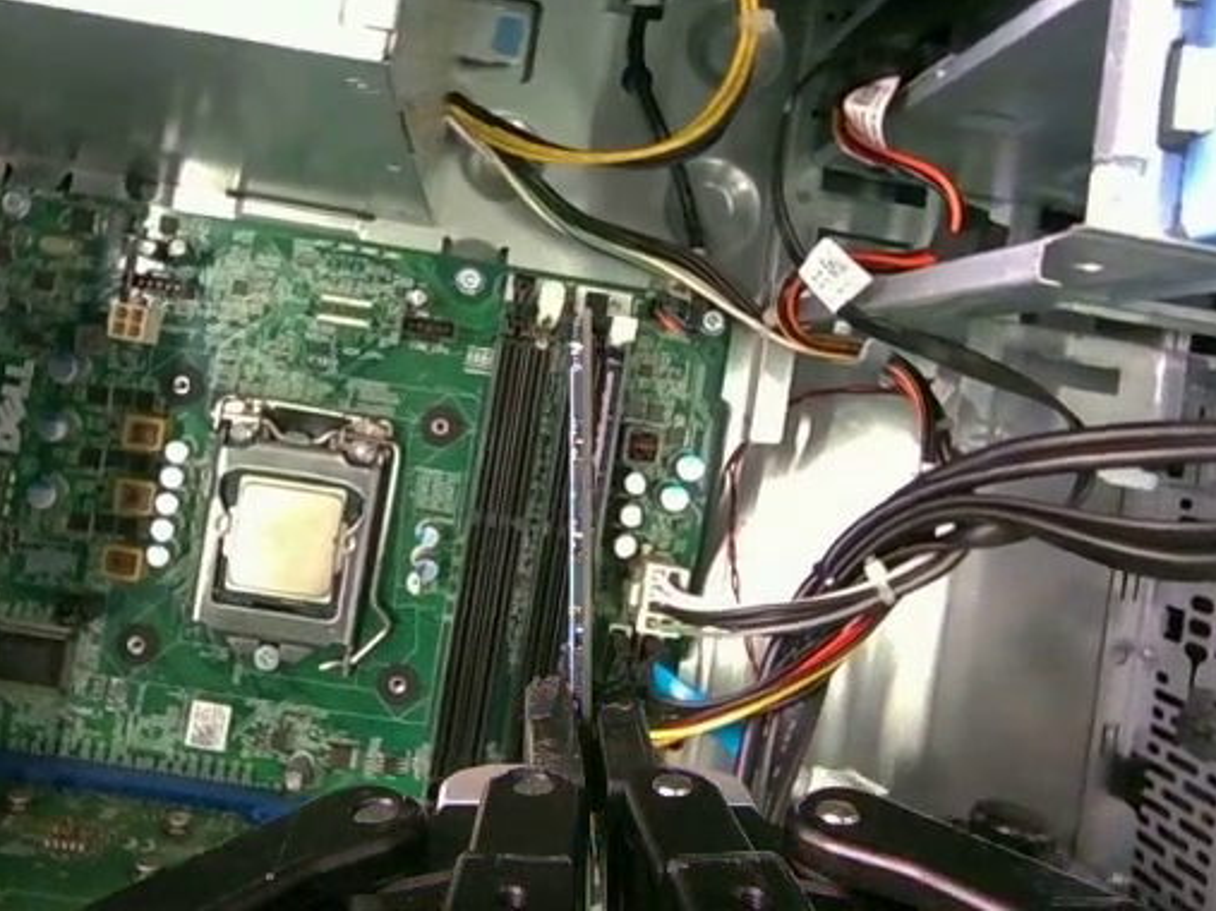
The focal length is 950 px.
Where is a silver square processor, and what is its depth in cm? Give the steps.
Position in the image: (286, 521)
Edges: (275, 597), (294, 481)
Span in pixels = √((294 − 275)² + (597 − 481)²) = 118 px
Real span ≈ 3.3 cm
Distance = focal length × real span ÷ span in pixels = 950 × 3.3 ÷ 118 = 26.6 cm
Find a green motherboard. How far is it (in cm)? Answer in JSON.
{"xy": [137, 384], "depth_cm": 27.2}
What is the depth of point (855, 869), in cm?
9.2
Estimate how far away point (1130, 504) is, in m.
0.307
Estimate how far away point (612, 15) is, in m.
0.295
